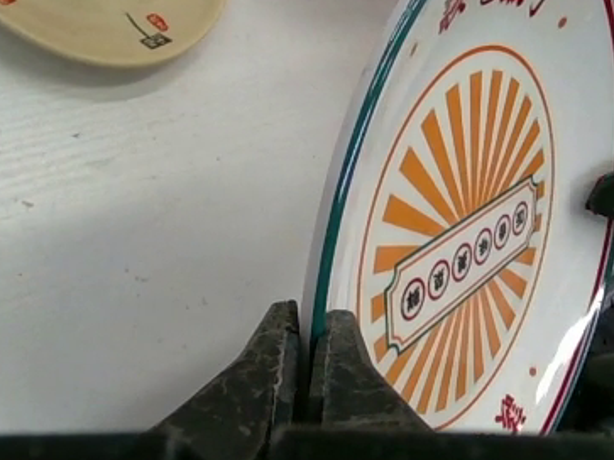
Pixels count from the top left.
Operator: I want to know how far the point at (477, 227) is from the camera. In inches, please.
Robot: 8.1 in.
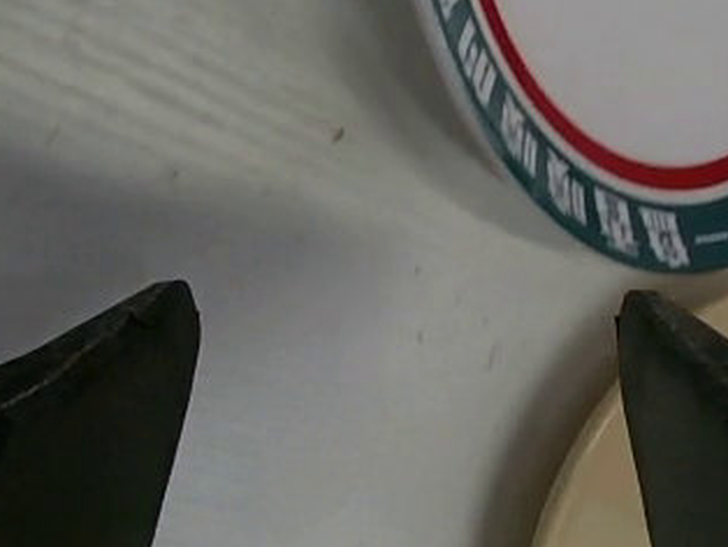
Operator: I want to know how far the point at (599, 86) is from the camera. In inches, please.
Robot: 8.2 in.
